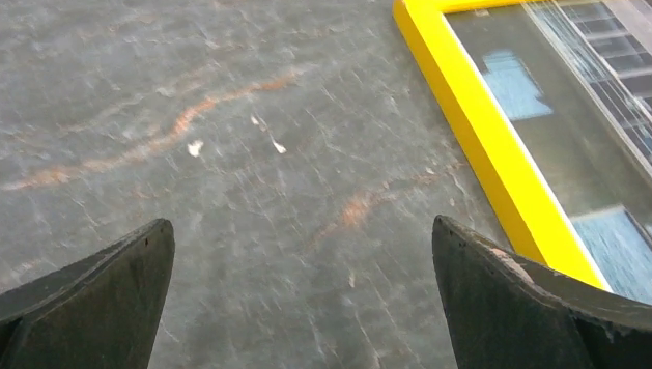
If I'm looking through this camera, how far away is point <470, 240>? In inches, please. Around 4.7 inches.
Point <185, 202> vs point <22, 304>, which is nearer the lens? Point <22, 304>.
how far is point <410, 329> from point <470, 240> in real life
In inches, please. Around 4.0 inches.
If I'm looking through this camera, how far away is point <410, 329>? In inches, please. Around 8.2 inches.
